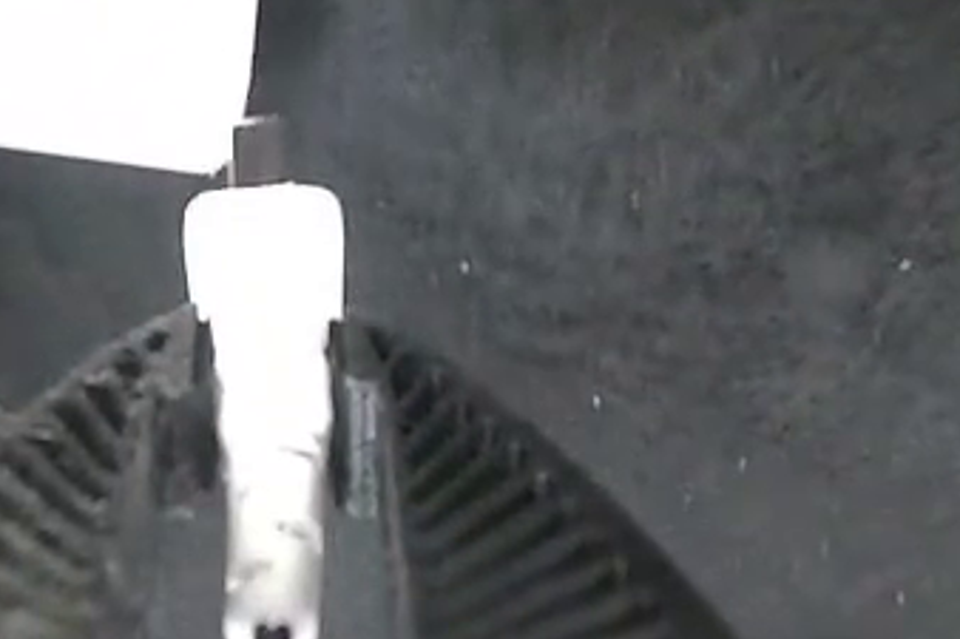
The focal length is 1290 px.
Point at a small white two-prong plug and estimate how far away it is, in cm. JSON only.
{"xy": [265, 333], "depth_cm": 12.8}
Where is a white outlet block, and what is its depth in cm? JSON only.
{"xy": [32, 35], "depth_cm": 14.1}
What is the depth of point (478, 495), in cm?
10.3
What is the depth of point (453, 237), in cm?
18.0
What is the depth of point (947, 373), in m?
0.19
